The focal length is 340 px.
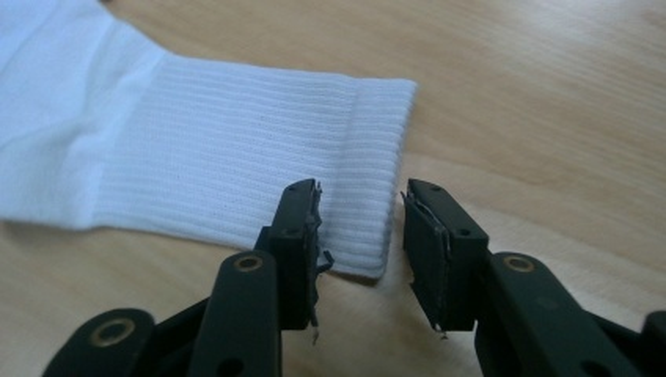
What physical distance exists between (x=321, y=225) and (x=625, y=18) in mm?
151

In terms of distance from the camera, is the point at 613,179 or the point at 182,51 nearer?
the point at 613,179

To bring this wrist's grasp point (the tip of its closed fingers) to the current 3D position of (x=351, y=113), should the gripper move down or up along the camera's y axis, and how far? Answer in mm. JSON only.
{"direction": "up", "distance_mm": 35}

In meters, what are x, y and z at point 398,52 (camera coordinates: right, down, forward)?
(0.027, -0.056, 0.140)

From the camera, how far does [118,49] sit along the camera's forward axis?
5.87 inches

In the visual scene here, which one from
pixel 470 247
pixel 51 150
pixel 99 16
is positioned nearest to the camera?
pixel 470 247

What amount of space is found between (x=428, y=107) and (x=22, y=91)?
169 millimetres

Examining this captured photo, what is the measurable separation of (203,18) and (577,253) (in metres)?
0.174

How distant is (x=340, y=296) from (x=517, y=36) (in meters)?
0.125

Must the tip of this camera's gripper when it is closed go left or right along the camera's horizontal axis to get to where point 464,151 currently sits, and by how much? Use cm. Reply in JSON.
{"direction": "right", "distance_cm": 3.9}

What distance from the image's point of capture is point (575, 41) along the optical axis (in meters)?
0.137

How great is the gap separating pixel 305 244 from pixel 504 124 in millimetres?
94

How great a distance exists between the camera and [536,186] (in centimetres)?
11.7

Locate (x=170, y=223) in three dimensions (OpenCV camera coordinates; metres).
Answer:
(-0.057, 0.013, 0.120)

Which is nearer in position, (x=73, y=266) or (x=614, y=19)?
(x=73, y=266)

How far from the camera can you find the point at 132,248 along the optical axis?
0.385 ft

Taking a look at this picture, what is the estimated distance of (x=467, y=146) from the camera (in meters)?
0.124

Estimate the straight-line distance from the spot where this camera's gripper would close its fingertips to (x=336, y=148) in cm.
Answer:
2.6

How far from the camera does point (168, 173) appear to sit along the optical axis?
0.127 meters

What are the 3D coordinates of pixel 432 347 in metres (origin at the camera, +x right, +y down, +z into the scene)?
(0.030, 0.048, 0.102)

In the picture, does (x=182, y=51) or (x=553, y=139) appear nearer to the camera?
(x=553, y=139)

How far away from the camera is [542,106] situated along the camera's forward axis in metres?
0.128

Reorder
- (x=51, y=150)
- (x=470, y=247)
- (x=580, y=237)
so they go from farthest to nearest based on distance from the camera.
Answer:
1. (x=51, y=150)
2. (x=580, y=237)
3. (x=470, y=247)

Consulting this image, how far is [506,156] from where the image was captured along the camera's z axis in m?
0.121

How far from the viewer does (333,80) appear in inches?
5.37

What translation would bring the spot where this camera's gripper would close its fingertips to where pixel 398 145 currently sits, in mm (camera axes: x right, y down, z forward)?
(15, -22, 12)

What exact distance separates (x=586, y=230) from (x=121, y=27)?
0.203m
